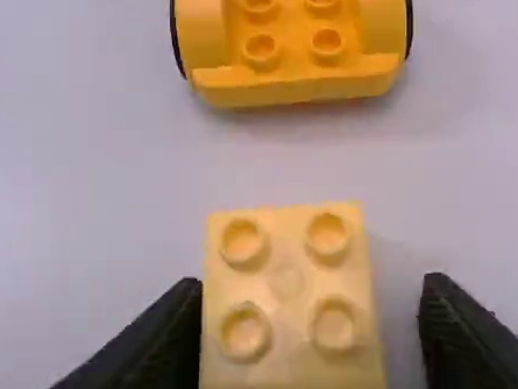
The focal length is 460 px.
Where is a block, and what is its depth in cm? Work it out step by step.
Position in the image: (288, 298)
Endpoints: (203, 305), (375, 305)
Apparent span = 375 − 203 = 172 px
Actual span ≈ 3.0 cm
Depth = focal length × actual span ÷ apparent span = 460 × 3.0 ÷ 172 = 8.0 cm
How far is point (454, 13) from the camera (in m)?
0.146
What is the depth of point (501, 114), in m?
0.126
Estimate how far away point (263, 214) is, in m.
0.087
